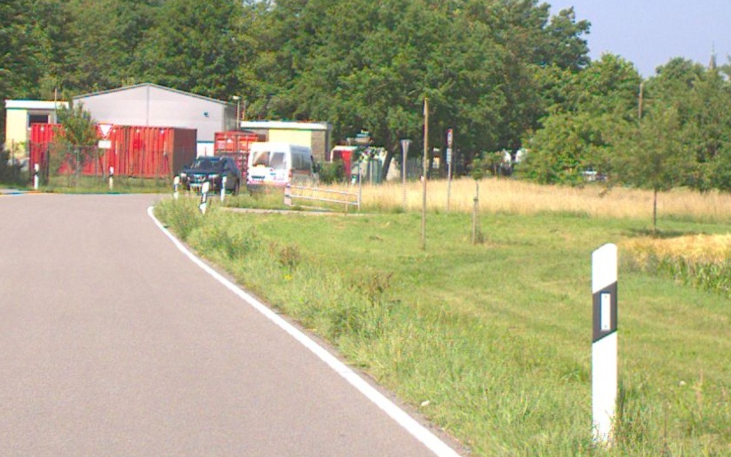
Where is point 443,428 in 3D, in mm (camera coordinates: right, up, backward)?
(457, -1168, -17941)

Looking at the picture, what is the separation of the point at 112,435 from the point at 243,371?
16.9 ft

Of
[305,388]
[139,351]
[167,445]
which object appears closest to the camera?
[167,445]

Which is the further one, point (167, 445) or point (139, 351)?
point (139, 351)

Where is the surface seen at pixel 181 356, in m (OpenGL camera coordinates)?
(-1.45, -1.00, -23.98)

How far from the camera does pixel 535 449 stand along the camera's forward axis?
15.5 m

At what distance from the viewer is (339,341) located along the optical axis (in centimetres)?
2584

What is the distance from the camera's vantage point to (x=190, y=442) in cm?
1678

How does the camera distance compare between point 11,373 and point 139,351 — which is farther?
point 139,351

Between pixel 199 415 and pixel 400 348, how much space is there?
4.77 m

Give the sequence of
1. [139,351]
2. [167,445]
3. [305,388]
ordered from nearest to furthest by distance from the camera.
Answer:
1. [167,445]
2. [305,388]
3. [139,351]

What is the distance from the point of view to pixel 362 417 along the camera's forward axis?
736 inches

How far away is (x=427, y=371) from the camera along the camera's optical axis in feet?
69.6

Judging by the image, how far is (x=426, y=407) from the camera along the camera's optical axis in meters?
19.5

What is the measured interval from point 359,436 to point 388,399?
2762 mm

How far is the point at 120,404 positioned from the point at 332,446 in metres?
3.05

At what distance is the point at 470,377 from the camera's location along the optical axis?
1973 centimetres

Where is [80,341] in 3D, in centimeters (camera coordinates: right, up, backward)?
(-237, -94, -2525)

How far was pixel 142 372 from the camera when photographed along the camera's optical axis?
22.1m

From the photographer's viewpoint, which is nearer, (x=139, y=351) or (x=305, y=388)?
(x=305, y=388)

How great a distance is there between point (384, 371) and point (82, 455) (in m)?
6.65

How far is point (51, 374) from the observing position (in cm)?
2184

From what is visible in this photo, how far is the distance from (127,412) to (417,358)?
3.99m
